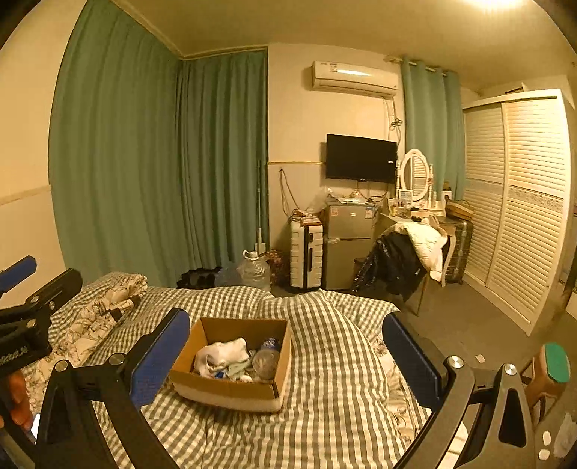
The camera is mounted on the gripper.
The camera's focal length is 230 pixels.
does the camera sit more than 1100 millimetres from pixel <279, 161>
yes
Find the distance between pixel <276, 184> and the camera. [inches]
Looks like 88.6 inches.
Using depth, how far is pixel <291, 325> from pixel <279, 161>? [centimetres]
Somewhere around 191.3 centimetres.
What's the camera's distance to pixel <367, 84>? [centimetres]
Depth: 179.9 centimetres.
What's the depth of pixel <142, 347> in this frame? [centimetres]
That's 6.7 centimetres.
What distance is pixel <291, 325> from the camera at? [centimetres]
The depth is 53.5 centimetres.
